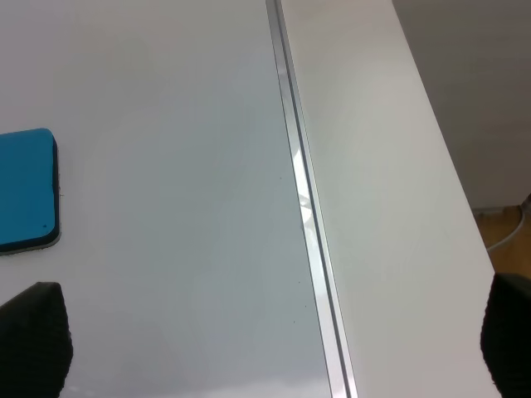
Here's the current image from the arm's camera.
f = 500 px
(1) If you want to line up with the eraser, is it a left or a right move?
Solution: left
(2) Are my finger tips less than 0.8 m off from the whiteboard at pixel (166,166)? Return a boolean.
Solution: true
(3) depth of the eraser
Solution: roughly 0.409 m
